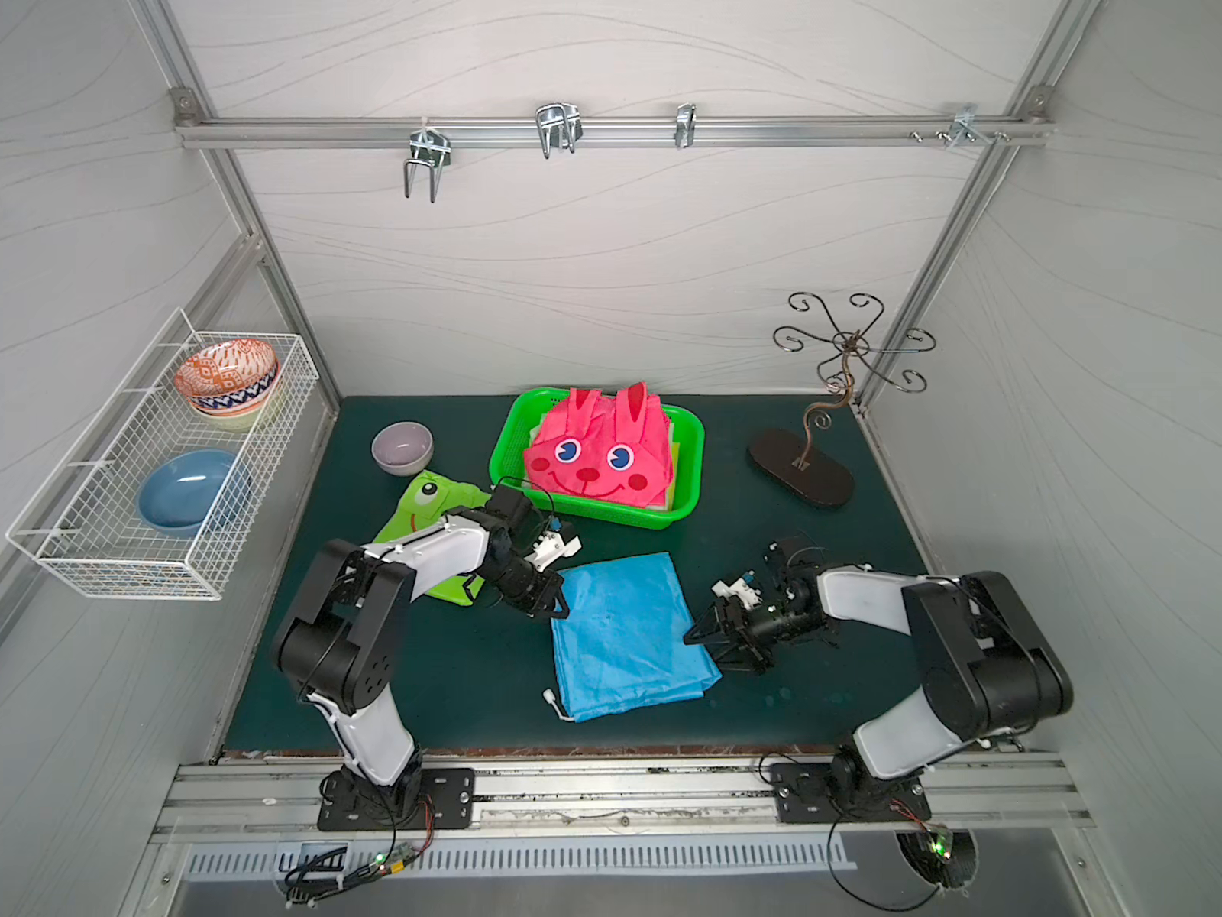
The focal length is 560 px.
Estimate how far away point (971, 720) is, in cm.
45.5
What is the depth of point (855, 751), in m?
0.665
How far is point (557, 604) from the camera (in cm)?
87.2
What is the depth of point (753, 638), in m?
0.790
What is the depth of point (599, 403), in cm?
108.1
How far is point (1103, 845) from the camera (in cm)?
72.6
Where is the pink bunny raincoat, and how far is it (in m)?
(616, 448), 1.036 m
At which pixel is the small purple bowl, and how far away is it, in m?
(402, 448), 1.108 m
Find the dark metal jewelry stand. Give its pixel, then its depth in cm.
(784, 463), 110.6 cm
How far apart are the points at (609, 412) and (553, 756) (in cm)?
58.5
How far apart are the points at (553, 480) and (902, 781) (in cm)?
64.6
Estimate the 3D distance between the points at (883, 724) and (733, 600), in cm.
25.1
